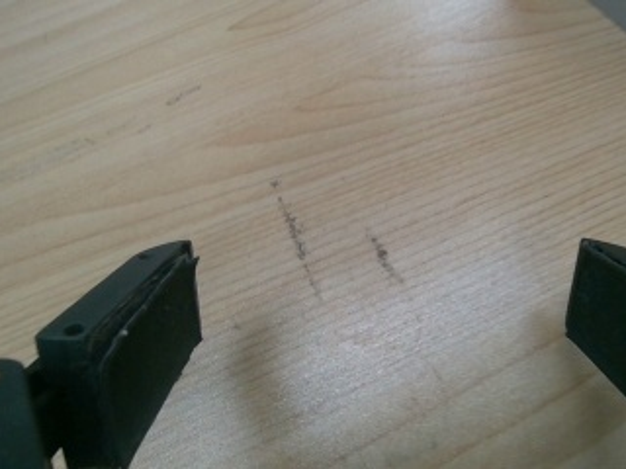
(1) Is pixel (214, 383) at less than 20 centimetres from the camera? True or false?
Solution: true
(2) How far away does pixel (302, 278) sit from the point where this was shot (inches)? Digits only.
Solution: 4.8
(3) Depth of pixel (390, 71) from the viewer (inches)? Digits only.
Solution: 6.0
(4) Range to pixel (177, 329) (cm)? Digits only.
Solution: 8.4
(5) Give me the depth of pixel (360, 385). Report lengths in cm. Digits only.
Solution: 10.8
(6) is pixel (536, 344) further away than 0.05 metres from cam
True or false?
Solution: true
